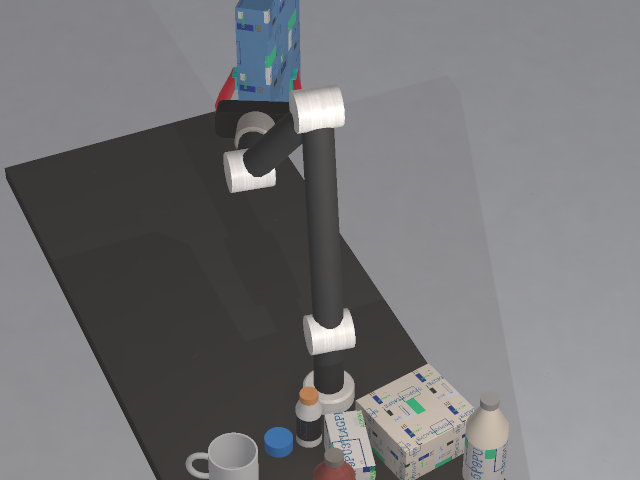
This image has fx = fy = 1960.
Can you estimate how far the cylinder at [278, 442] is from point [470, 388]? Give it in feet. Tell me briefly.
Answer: About 3.6 ft.
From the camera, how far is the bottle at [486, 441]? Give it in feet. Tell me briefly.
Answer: Estimated at 9.9 ft.
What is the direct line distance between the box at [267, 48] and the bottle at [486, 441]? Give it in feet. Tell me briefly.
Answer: About 2.5 ft, straight-line.
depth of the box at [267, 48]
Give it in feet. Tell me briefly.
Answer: It's roughly 10.7 ft from the lens.
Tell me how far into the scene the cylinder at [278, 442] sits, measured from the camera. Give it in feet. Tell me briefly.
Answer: It's about 10.4 ft away.
